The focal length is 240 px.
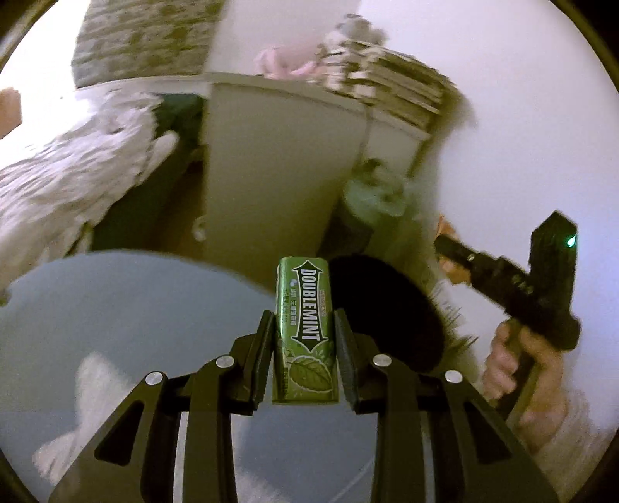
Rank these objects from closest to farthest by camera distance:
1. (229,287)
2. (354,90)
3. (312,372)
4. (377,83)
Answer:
(312,372) → (229,287) → (377,83) → (354,90)

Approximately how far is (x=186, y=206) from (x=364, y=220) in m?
1.045

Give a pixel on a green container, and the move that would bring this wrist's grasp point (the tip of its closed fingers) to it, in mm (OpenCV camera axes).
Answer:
(371, 194), offset (144, -175, 359)

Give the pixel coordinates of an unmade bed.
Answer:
(69,182)

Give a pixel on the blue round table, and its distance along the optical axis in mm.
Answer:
(127, 306), 173 mm

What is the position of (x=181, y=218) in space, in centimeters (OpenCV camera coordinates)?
(-62.3, -20.4, 107.6)

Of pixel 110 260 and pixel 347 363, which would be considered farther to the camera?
pixel 110 260

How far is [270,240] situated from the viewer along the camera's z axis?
2.259ft

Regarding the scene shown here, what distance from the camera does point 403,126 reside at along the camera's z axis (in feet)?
1.682

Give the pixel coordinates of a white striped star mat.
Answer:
[97, 387]

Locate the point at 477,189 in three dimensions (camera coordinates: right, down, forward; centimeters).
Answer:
(41.5, -16.7, 44.5)

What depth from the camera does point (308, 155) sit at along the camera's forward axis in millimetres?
536

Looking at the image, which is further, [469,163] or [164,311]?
[469,163]

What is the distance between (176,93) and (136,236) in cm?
109.0

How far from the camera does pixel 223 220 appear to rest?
0.617m

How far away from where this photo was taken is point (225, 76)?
1.199 ft

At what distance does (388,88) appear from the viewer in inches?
18.05

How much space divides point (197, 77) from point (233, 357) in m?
1.744

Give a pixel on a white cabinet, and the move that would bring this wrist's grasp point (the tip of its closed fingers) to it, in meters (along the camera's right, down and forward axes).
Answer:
(270, 166), offset (-0.082, -0.257, 0.409)

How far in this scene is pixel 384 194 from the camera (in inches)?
18.75

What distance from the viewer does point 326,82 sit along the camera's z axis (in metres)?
0.645

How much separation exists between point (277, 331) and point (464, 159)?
2.058 feet

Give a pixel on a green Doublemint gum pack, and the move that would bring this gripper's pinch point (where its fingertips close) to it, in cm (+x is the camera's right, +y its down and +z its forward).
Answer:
(304, 324), offset (0.0, -0.5, -2.3)
